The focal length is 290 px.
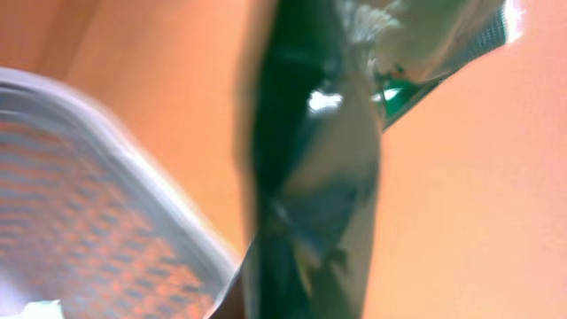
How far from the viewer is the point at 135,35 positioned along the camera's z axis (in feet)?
1.616

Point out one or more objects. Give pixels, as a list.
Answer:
- crinkled foil packet (328, 168)

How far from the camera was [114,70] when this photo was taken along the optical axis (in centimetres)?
52.8

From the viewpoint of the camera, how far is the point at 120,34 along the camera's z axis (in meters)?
0.489

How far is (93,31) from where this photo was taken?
463 millimetres

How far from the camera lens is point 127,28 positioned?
19.11 inches

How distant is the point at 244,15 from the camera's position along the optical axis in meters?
0.459

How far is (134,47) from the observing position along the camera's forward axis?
0.505 meters

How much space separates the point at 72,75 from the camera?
503 mm
